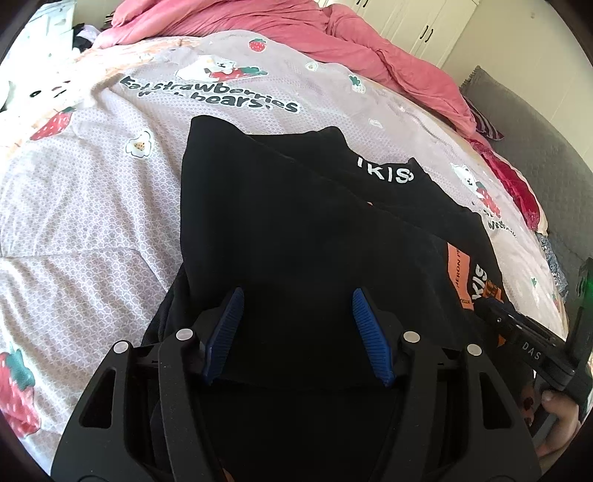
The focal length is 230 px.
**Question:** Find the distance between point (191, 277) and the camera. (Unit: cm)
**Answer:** About 10.2 centimetres.

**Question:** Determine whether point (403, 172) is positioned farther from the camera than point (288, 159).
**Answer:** Yes.

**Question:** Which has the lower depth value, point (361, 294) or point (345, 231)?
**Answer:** Point (361, 294).

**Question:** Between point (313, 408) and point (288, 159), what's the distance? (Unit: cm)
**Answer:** About 16.6 centimetres.

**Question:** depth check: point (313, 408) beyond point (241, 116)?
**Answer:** No.

